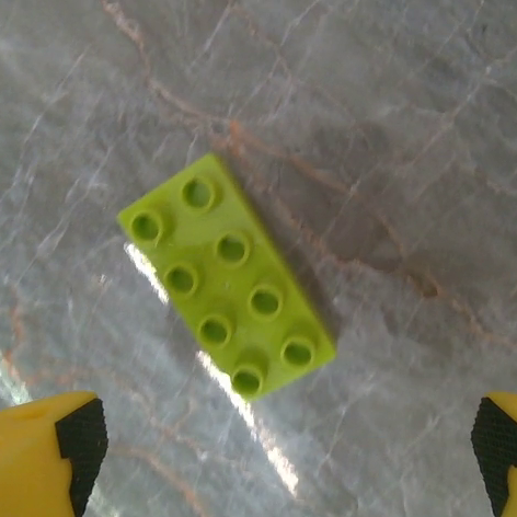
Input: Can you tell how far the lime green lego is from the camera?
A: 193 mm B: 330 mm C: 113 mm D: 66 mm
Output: C: 113 mm
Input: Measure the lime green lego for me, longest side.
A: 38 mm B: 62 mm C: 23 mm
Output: B: 62 mm
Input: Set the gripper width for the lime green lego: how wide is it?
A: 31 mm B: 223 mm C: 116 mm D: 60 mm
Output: A: 31 mm
